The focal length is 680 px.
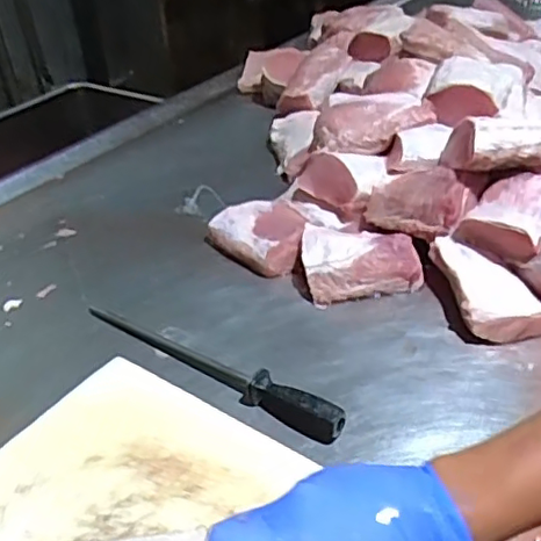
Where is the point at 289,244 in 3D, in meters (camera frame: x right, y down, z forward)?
(0.028, -0.038, 1.000)

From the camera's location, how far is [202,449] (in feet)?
1.742

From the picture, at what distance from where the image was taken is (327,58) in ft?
4.555

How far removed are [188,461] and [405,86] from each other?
33.81 inches

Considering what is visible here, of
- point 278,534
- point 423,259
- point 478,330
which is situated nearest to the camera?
point 278,534

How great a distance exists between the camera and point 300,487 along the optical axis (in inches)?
14.02

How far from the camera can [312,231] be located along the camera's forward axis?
1008 millimetres

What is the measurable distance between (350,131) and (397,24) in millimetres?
450

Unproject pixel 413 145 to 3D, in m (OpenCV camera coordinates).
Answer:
(0.229, -0.199, 1.088)

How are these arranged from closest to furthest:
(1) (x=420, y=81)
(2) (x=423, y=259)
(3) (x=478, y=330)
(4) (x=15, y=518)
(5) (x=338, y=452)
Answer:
(4) (x=15, y=518) < (5) (x=338, y=452) < (3) (x=478, y=330) < (2) (x=423, y=259) < (1) (x=420, y=81)

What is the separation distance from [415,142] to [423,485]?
80.7 centimetres

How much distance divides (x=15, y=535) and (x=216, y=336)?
0.434 m

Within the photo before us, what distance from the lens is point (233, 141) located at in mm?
1515

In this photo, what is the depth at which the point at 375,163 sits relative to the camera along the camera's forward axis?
42.58 inches

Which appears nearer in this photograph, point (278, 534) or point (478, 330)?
point (278, 534)

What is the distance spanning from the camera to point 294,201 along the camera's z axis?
1127 mm

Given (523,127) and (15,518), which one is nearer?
(15,518)

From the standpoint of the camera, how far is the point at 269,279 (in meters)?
1.016

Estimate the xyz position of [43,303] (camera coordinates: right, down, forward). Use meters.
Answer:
(-0.329, 0.049, 1.009)

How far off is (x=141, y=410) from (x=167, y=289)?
44.0 centimetres

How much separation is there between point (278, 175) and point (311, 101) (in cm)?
18.9

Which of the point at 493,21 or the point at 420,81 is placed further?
the point at 493,21

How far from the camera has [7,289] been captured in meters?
1.046
